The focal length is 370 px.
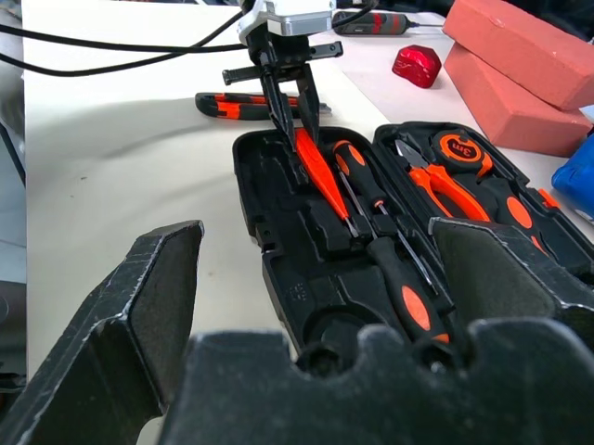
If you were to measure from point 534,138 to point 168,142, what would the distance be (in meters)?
0.423

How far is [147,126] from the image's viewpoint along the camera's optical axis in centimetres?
35.6

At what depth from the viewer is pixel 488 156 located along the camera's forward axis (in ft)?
1.266

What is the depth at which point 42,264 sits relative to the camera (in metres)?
0.243

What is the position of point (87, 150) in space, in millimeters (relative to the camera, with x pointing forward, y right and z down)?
(319, -179, -60)

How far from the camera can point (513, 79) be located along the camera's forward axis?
1.564ft

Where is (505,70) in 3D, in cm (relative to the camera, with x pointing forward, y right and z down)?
(48.4, 27.7, -19.6)

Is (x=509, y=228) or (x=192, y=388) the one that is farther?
(x=509, y=228)

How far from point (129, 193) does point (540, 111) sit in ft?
1.502

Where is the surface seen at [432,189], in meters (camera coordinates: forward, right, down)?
(0.348, 0.131, -0.029)

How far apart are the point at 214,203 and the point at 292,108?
0.139 m

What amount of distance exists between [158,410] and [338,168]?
29.5 centimetres

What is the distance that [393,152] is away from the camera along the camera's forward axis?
1.234 feet

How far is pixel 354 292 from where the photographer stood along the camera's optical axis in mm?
251

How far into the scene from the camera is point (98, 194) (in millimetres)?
290

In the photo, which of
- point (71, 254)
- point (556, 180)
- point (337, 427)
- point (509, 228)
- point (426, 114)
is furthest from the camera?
point (426, 114)

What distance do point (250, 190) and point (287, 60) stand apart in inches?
4.41

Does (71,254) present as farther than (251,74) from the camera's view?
No

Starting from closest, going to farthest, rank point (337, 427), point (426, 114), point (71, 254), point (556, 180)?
point (337, 427) < point (71, 254) < point (556, 180) < point (426, 114)

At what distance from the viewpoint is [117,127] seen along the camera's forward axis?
1.137ft

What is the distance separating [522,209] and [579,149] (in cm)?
15.2

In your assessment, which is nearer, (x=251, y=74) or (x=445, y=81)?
(x=251, y=74)

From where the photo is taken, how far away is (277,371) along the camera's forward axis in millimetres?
47
